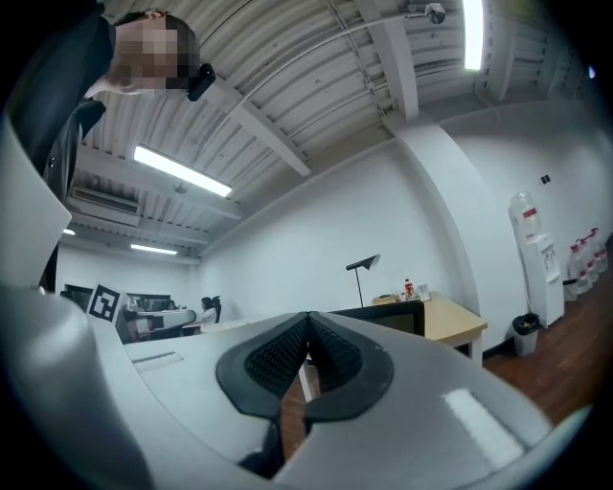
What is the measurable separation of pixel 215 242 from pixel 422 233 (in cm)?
431.3

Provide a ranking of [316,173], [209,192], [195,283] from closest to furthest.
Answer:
[316,173] → [209,192] → [195,283]

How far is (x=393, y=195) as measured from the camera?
153.4 centimetres

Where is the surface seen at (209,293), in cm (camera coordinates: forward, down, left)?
(345.8, 148.1, 282.1)

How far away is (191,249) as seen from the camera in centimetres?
433.9

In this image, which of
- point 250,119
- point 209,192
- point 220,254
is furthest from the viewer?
point 220,254

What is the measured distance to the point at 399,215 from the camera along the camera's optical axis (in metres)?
1.47

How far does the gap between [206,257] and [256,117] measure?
4129 millimetres

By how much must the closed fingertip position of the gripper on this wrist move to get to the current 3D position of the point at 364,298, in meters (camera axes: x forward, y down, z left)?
(1.422, 0.603, -0.634)

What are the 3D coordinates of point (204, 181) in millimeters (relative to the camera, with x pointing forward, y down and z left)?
(1403, -698, 1230)

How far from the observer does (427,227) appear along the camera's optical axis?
128.9cm

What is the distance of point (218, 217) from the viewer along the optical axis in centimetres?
323.5

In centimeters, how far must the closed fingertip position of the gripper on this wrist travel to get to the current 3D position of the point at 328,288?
177.6

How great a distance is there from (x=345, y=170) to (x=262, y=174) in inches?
54.38

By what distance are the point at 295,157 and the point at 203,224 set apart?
10.258 ft

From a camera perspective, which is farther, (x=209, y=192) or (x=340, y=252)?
(x=209, y=192)

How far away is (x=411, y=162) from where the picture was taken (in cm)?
142.4

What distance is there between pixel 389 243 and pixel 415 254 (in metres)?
0.30

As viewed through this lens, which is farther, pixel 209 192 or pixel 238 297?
pixel 238 297

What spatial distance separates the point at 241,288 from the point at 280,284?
1069 mm

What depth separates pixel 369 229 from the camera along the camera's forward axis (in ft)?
5.35

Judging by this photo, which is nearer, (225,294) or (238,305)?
(238,305)

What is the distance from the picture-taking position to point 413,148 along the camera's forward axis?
1.24 meters

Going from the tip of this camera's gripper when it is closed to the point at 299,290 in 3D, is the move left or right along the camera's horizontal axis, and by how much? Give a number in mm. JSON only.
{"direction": "left", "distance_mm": 138}

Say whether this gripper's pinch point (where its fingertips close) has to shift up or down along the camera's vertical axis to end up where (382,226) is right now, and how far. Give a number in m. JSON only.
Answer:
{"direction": "up", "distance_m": 0.220}

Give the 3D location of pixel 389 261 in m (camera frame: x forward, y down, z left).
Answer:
(1.460, 0.230, -0.876)

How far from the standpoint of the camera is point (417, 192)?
1.39 metres
